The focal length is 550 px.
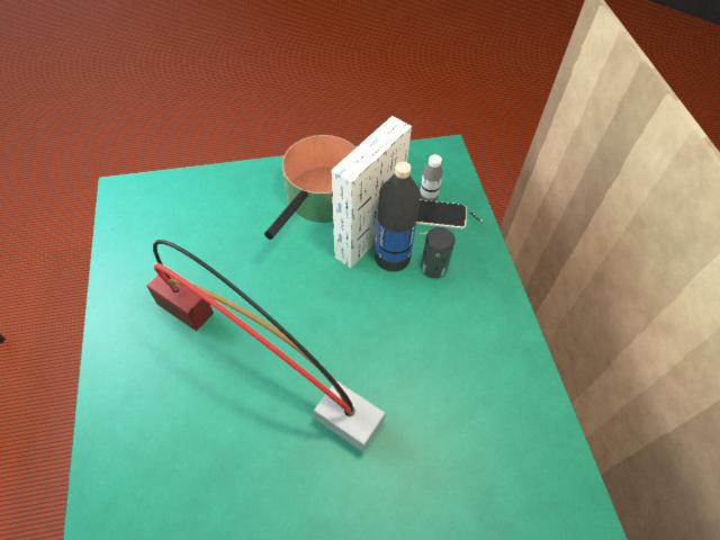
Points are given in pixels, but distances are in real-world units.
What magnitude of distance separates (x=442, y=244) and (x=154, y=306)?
26.42 inches

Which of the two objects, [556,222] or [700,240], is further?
[556,222]

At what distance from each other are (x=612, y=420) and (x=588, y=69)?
35.66 inches

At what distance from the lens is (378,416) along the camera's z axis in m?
1.069

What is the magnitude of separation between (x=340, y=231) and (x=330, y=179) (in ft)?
0.962

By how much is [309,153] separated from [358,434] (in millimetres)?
754

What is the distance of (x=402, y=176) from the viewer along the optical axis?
108.8 cm

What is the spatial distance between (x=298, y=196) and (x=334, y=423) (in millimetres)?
534

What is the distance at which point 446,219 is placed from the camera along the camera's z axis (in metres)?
1.404

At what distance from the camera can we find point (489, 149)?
262.7 cm

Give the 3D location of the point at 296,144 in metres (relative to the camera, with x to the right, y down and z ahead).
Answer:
(-0.162, -0.320, 1.399)

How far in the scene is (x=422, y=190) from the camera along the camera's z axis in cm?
142.7

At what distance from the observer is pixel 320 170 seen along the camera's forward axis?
1.497 metres

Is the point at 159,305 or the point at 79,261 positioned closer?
the point at 159,305

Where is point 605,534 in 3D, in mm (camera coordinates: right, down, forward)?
(453, 489, 1011)

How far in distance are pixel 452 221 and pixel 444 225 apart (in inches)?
1.00

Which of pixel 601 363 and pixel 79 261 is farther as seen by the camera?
pixel 79 261

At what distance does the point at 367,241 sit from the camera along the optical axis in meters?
1.317

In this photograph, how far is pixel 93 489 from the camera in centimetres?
103.8

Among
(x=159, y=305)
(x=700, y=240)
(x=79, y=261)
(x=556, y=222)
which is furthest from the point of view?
(x=79, y=261)

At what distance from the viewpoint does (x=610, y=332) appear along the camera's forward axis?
1412mm

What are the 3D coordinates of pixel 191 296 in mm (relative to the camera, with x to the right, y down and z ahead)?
(-361, 57, 1177)

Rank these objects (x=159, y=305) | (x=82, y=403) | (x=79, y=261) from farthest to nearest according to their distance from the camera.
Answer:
(x=79, y=261) > (x=159, y=305) > (x=82, y=403)
